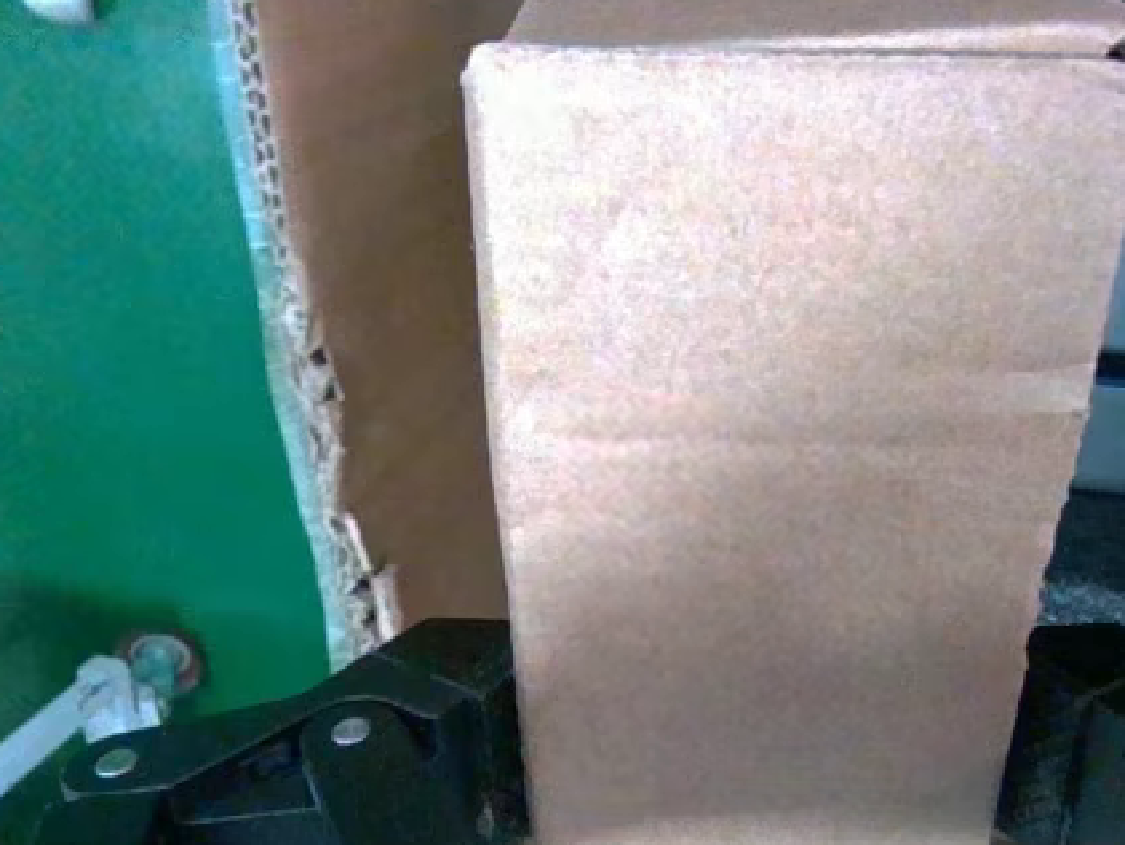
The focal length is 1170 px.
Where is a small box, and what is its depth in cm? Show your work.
Pixel: (789, 496)
Edge pixels: (497, 519), (1070, 477)
Span in pixels = sqrt((1070 - 497)**2 + (519 - 477)**2) = 575 px
Actual span ~ 5.8 cm
Depth = focal length * actual span / span in pixels = 1170 * 5.8 / 575 = 11.8 cm
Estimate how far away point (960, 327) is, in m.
0.108
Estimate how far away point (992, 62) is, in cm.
9.6
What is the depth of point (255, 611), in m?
1.128
